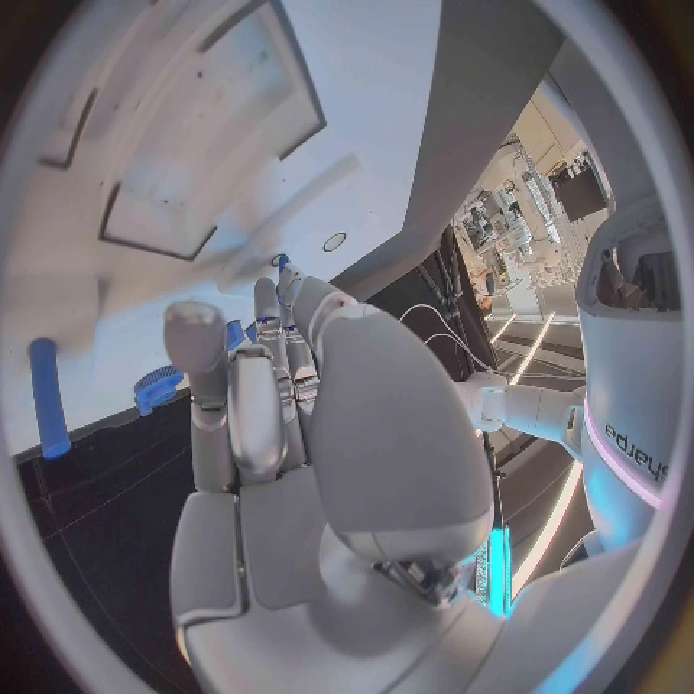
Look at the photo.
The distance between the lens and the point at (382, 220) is 180 millimetres.
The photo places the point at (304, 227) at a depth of 120 millimetres.
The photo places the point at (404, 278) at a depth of 659 millimetres.
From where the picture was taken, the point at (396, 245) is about 287 millimetres away.
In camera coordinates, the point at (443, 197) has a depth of 201 millimetres.
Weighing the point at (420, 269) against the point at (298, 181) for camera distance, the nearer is the point at (298, 181).
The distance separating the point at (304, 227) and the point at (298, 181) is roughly 36 millimetres.
